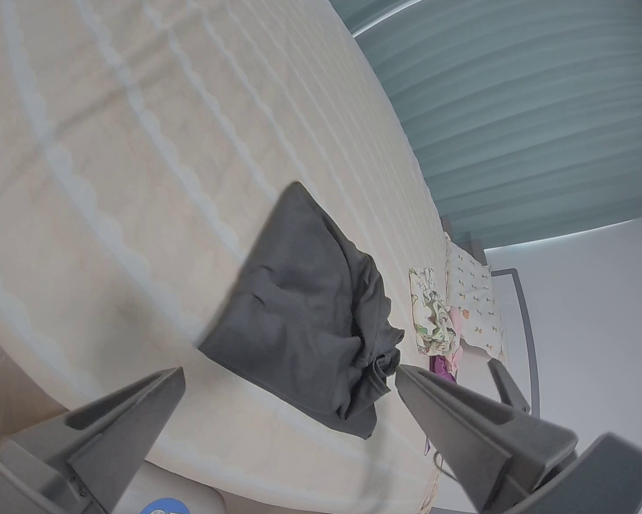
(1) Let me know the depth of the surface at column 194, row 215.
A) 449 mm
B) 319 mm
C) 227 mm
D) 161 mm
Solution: D
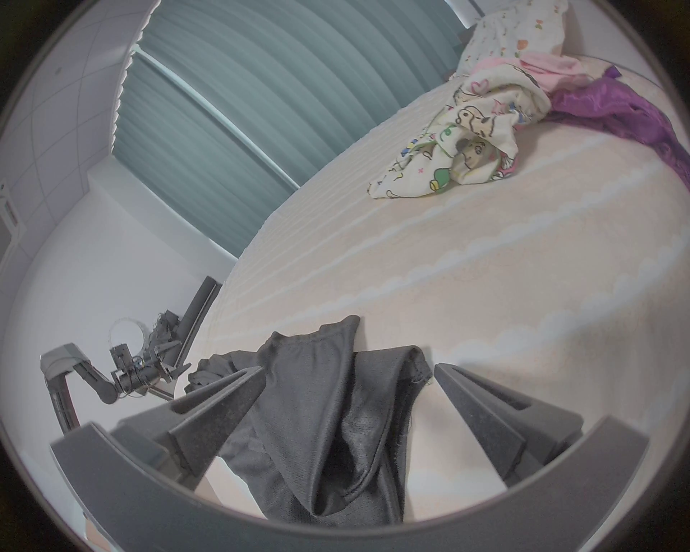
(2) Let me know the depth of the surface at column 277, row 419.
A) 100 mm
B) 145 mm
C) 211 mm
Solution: B
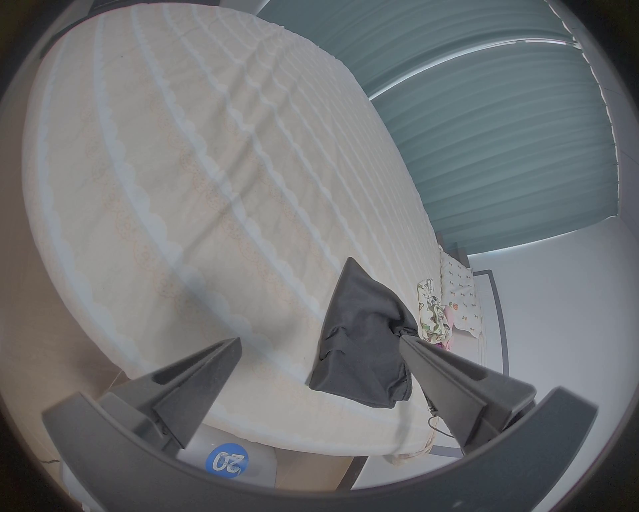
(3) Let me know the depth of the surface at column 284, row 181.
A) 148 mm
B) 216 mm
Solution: B
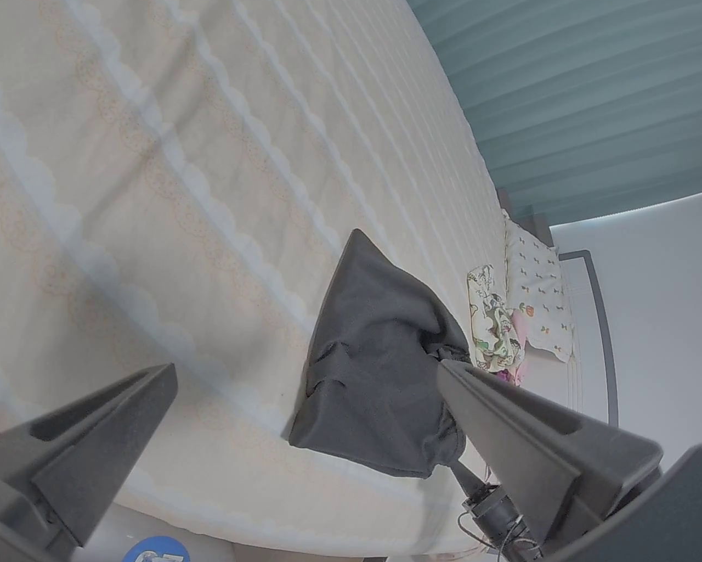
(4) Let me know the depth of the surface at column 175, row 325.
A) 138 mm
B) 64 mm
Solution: A
